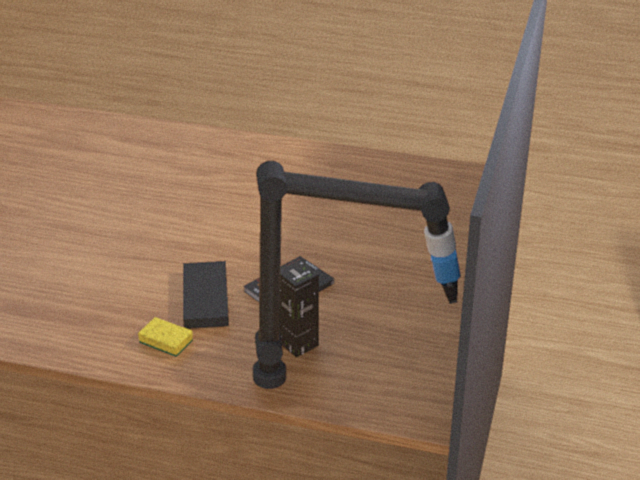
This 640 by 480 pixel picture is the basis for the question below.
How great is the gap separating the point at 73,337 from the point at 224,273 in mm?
386

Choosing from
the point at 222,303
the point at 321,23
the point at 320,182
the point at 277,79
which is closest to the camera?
the point at 320,182

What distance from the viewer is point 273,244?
91.82 inches

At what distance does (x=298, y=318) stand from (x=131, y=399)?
4.007 feet

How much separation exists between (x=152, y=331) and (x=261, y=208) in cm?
51.3

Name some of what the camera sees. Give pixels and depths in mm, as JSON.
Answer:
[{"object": "sponge", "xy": [165, 337], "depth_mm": 2631}]

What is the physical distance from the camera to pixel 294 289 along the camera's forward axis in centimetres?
251.0

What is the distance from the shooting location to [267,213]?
2289 millimetres

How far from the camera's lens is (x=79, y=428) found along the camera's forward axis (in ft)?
11.522

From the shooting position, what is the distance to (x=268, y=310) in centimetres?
242.7

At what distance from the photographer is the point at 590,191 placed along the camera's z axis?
456.0 cm

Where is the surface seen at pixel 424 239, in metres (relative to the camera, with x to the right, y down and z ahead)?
(0.263, -0.001, 2.987)

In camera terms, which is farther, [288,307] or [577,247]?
[577,247]

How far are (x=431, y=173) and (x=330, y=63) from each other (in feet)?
7.524

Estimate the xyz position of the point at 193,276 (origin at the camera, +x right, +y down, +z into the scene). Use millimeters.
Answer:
(-300, 87, 2811)

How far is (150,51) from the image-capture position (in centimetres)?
552.9

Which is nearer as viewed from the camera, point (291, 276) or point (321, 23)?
point (291, 276)

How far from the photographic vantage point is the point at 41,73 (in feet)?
17.547
